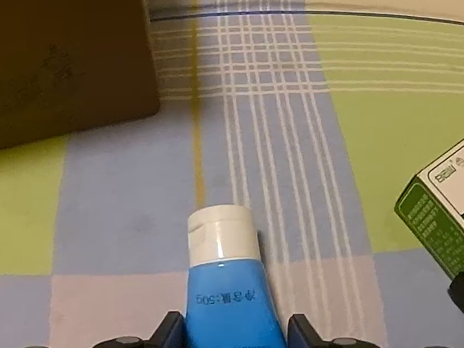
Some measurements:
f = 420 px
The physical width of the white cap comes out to 2.7 cm.
